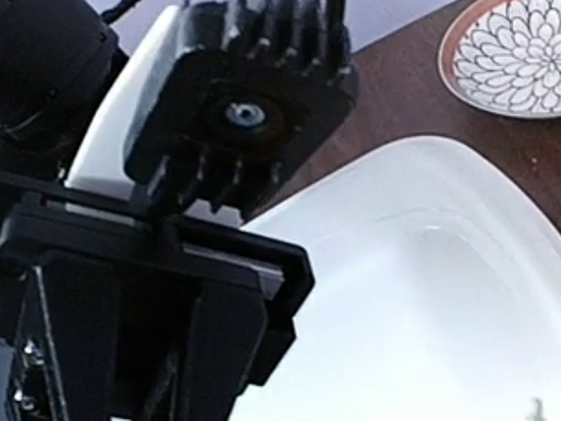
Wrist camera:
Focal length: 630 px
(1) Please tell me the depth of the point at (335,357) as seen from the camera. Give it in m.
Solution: 0.461
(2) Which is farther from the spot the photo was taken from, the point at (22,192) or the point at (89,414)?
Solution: point at (22,192)
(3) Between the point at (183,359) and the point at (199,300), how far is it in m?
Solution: 0.015
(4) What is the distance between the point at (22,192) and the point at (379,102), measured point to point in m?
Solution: 0.519
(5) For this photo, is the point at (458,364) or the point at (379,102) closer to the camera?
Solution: point at (458,364)
